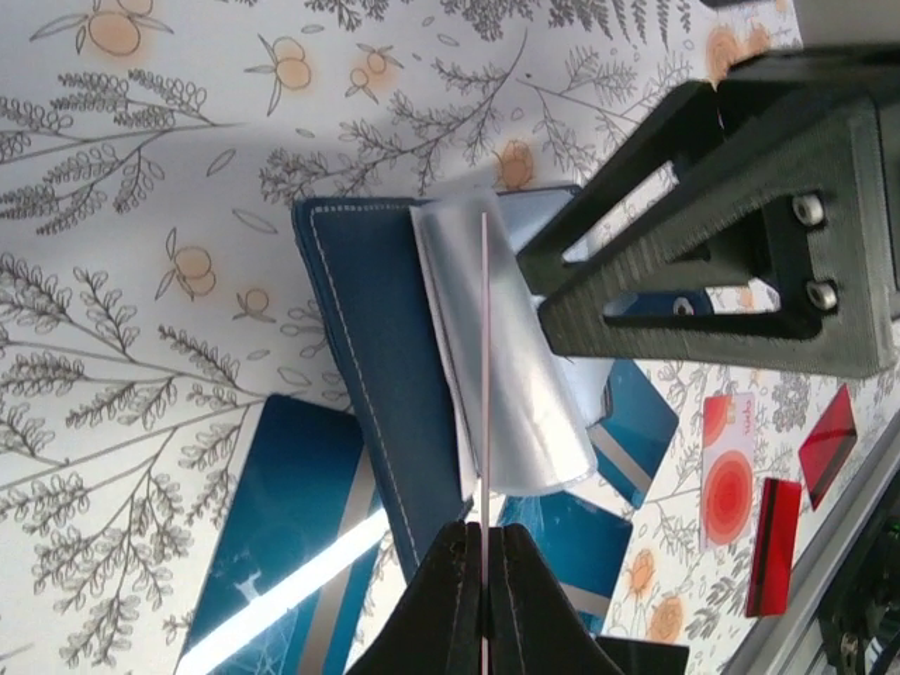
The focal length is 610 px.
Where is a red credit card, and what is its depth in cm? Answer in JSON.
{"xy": [781, 491], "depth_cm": 38.6}
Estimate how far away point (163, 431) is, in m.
0.165
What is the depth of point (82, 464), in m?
0.153
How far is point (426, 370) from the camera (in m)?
0.180
